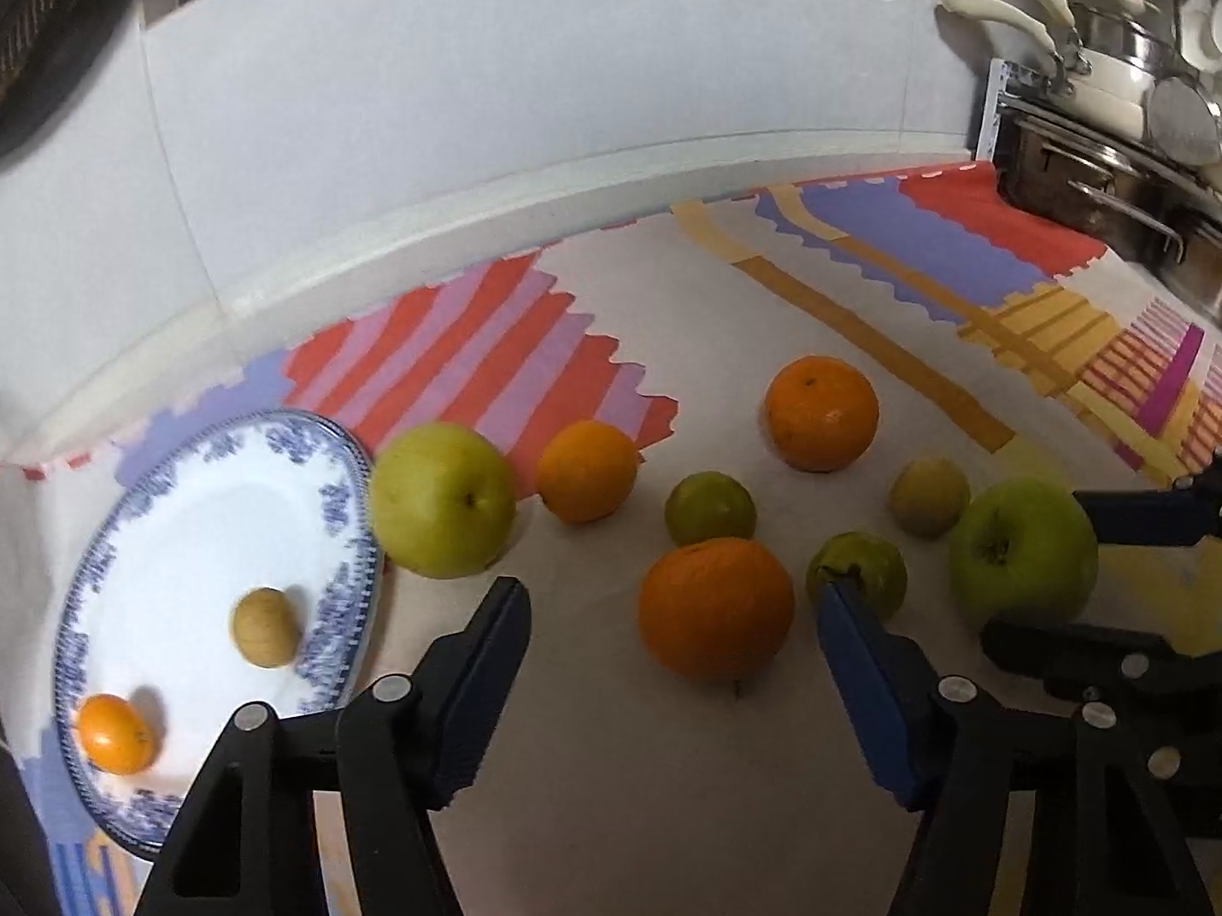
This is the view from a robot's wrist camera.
Planning a pinch grasp on the large orange at 714,608: how wide is it, in meters? Round it.
I'd estimate 0.04 m.
How much distance lies between the small orange fruit at 819,404 and the blue-patterned plate at 259,501, point to point, in meters? Round it.
Around 0.23 m, point to point.
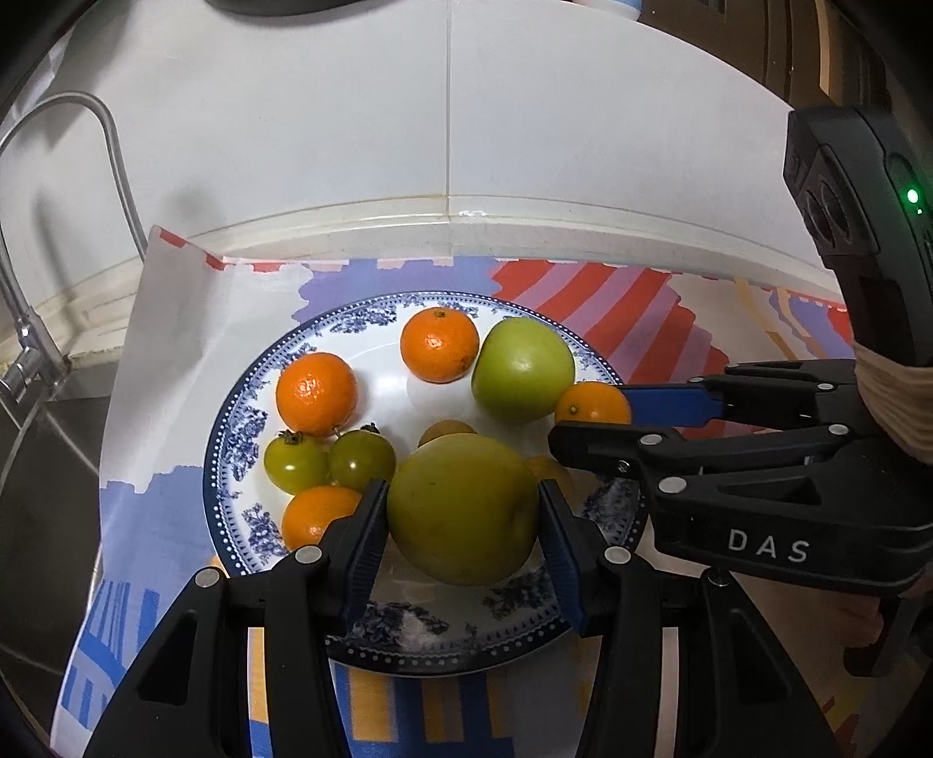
Planning a pinch grasp on the large green-yellow fruit at 461,509: how wide is it, in meters? Round it.
I'd estimate 0.04 m.
How much distance lies between the blue-and-white plate at 419,627 and the large green-yellow fruit at 461,509, point to point, in meters? Round it.
Around 0.05 m, point to point.
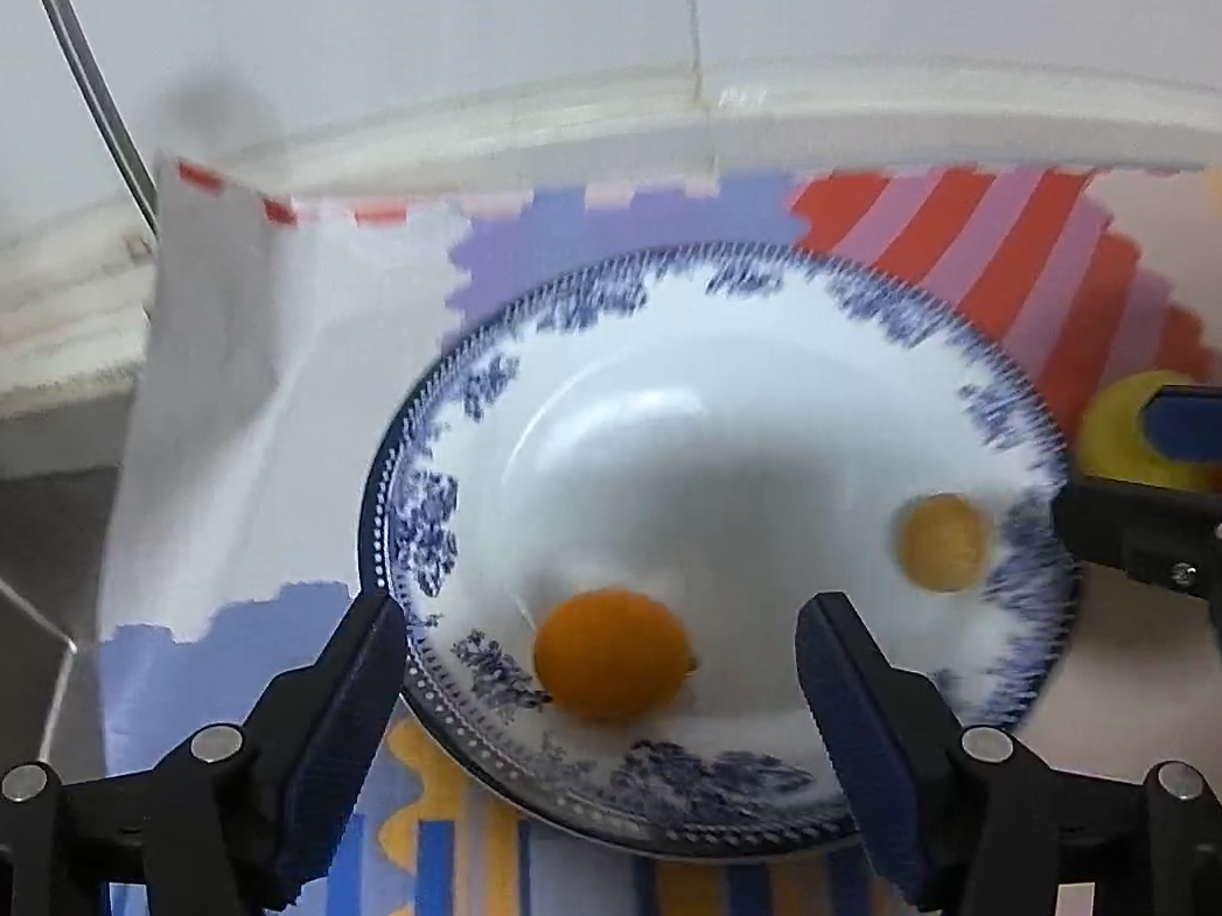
Planning a pinch grasp on the small orange fruit at 612,656: how wide is it, in meters? Round it.
I'd estimate 0.03 m.
How much distance lies between the small orange fruit at 612,656 and the larger yellow fruit at 1111,445, point to point, in meters? Round it.
Around 0.15 m, point to point.
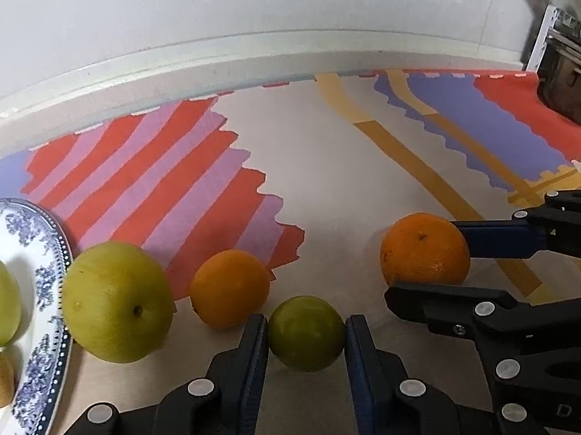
Planning a pinch grasp on the green apple at 305,330: how wide is it, in meters? Round it.
I'd estimate 0.03 m.
How much distance lies between the green apple at 305,330 and the larger green fruit at 117,300, point to point, in meters? Round it.
Around 0.07 m, point to point.
